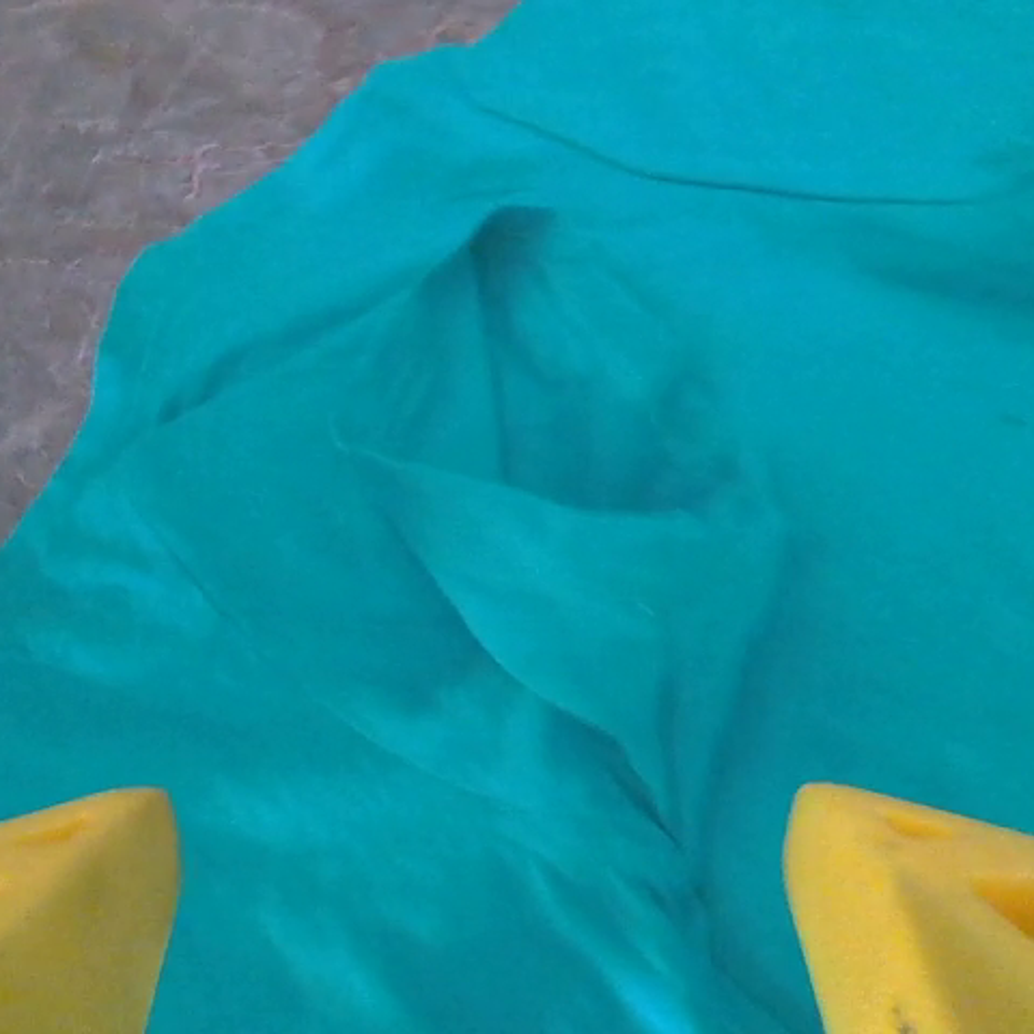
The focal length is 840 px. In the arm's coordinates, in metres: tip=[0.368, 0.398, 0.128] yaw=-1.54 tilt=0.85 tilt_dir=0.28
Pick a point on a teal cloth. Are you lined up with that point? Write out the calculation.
Teal cloth: at (638, 442)
Spot straight below the gripper: (602, 828)
Gap right in the picture ≈ 0.013 m
Gap up in the picture ≈ 0.090 m
Picture right, in the arm's axes = (cos(yaw), sin(yaw)) = (cos(-1.54), sin(-1.54)) = (0.031, -1.000)
Picture up, in the arm's axes = (-sin(yaw), cos(yaw)) = (1.000, 0.031)
Move = gap right × picture right + gap up × picture up = 0.013 × (0.031, -1.000) + 0.090 × (1.000, 0.031) = (0.090, -0.010) m
Goal = tip + move = (0.368, 0.398) + (0.090, -0.010) = (0.458, 0.388) m
Length of the move = √(0.090² + (-0.010)²) = 0.091 m
Lined up (within 0.02 m)? 0.091 ≥ 0.02, so no
